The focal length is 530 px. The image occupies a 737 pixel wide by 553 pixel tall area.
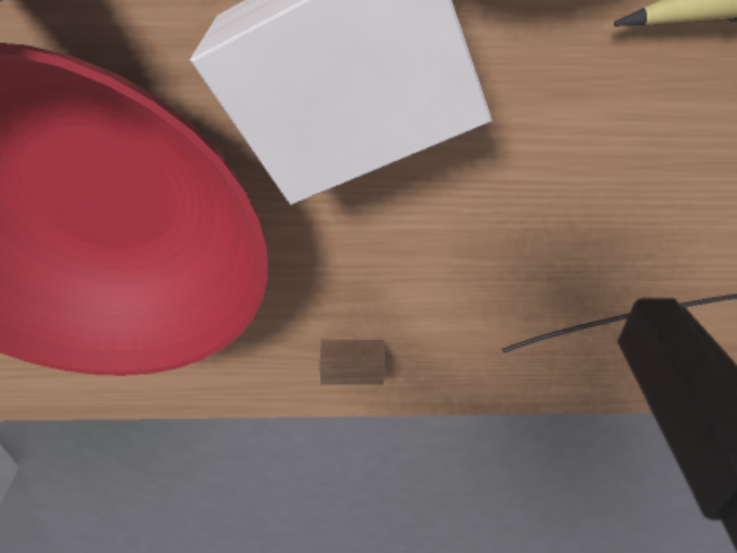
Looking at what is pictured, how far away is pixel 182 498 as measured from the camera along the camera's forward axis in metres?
2.017

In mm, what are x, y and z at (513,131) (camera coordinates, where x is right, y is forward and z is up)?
(61, 223, 61)

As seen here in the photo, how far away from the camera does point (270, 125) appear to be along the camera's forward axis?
0.172 metres

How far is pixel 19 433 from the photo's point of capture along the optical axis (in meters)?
1.697

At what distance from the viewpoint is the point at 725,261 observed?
0.275m

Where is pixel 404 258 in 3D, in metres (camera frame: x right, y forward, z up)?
(0.018, 0.270, 0.009)

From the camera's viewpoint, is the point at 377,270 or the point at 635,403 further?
the point at 635,403

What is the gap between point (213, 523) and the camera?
2170 millimetres

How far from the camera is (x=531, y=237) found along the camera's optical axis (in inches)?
10.32

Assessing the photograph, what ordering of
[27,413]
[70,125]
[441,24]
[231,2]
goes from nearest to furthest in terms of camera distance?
[441,24], [231,2], [70,125], [27,413]

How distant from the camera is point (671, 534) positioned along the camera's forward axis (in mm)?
2353

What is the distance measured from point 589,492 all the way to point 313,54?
2.274 m

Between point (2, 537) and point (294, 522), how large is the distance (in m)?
1.199

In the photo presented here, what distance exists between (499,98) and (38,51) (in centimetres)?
16.0

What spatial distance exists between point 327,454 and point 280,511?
0.471 meters

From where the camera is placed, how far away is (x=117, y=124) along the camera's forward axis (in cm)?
21.3

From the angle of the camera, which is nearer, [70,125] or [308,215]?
[70,125]

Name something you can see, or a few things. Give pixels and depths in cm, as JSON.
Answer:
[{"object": "block", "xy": [352, 362], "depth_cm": 29.8}, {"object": "box", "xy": [343, 71], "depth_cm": 16.0}, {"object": "bowl", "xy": [100, 221], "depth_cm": 24.6}]
